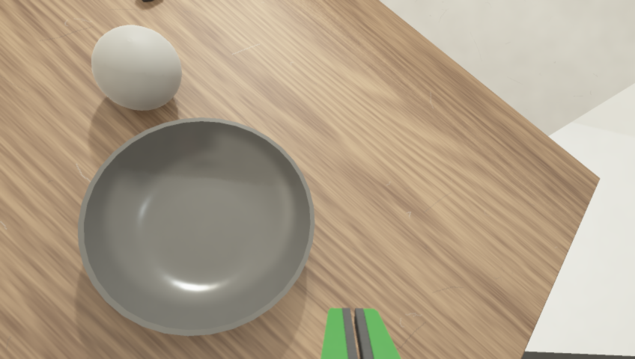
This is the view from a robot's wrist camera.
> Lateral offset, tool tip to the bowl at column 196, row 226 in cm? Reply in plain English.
For the bowl at column 196, row 226: 8.8 centimetres to the left.
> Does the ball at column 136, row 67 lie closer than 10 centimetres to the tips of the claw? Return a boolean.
False
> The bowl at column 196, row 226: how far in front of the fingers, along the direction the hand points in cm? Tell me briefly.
15.9 centimetres in the pointing direction.
